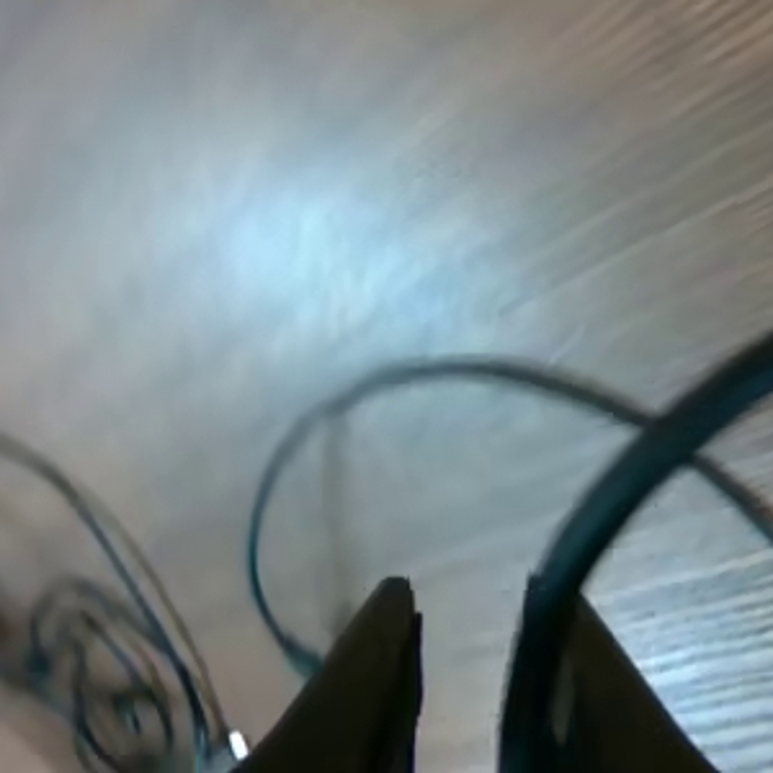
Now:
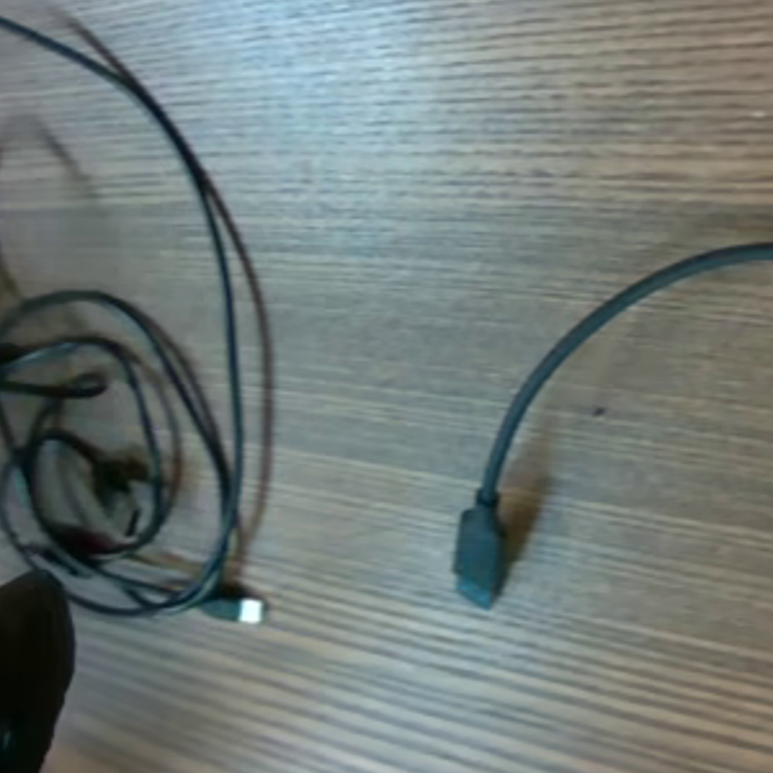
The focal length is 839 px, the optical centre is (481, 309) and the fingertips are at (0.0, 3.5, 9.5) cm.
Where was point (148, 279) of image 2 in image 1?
[79, 562]
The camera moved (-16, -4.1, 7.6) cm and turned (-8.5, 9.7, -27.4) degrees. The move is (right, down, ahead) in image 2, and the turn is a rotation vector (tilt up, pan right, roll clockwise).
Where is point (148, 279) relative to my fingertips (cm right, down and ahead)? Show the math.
Same point in image 1: (79, 562)
Lens distortion: small
Without the rotation = (79, 562) rotated by (8.5, -9.7, 27.4) degrees = (-151, 190)
Disparity in x = -151 - 148 = -299 px
Pixels from centre = -151 - 481 = -632 px
Depth = (focal length × move right - pixels from centre × move ahead) / disparity = (839 × (-16) - (-632) × 7.6) / (-299) = (-13424 - (-4803.2)) / (-299) = -8620.8 / (-299) = 28.8 cm
Right of the camera = (x - centre x) × depth / focal length = (148 - 481) × 28.8 / 839 = -11.4 cm
Down from the camera = (y - centre y) × depth / focal length = (279 - 309) × 28.8 / 839 = -1.0 cm
From the fingertips = (right, down, depth) - fingertips = (-11.4, -1.0, 28.8) - (0.0, 3.5, 9.5) = (-11.4, -4.5, 19.3) cm
If I closed now, would that point be between the fingertips? no
